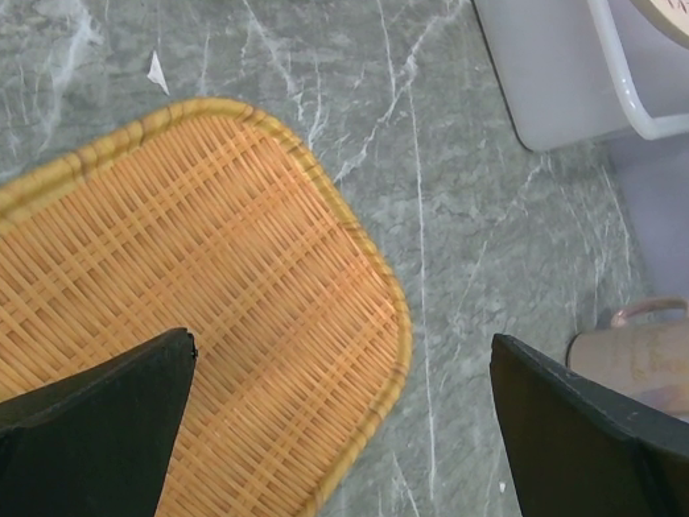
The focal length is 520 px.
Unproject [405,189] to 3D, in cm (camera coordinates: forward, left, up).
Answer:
(41.3, -4.9, 5.5)

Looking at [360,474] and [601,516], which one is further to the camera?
[360,474]

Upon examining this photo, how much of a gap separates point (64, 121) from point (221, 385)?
154mm

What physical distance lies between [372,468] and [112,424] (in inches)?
10.19

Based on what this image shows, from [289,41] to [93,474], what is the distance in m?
0.338

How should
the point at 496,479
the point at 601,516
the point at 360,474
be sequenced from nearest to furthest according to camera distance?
the point at 601,516
the point at 360,474
the point at 496,479

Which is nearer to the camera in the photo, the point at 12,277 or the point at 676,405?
the point at 12,277

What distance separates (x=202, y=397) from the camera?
0.244 meters

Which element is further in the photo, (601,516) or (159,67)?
(159,67)

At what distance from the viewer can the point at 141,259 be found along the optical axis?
0.791 ft

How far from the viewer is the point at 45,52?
0.267m

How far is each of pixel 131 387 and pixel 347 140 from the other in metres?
0.302

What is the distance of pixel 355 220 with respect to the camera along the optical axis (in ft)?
1.010

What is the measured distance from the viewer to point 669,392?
421mm

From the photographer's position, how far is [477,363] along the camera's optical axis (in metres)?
0.418

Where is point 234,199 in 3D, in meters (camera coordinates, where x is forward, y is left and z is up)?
(0.276, 0.058, 0.031)

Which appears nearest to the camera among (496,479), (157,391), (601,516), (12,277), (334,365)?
(601,516)

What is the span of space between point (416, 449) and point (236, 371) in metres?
0.164

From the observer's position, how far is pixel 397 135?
1.384ft

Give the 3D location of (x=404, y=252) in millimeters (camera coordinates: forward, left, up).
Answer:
(395, -46, 4)

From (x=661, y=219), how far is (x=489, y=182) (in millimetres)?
369

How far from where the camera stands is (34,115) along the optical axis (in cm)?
25.7

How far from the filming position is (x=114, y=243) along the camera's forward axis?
23.3cm
